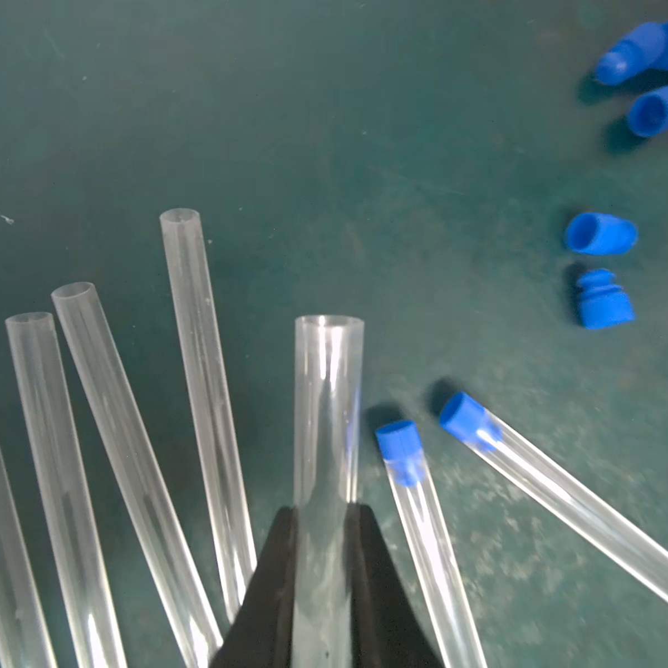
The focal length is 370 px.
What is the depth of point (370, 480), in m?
0.145
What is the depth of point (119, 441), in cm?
14.6
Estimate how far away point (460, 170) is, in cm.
15.4
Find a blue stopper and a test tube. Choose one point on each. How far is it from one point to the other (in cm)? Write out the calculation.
Blue stopper: at (603, 300), depth: about 14.2 cm
Test tube: at (32, 330), depth: about 15.0 cm
Offset across the image: about 22.4 cm
Depth offset = 15.0 - 14.2 = 0.8 cm
Total distance = sqrt(offset across the image^2 + depth offset^2) = sqrt(22.4^2 + 0.8^2) = 22.4 cm
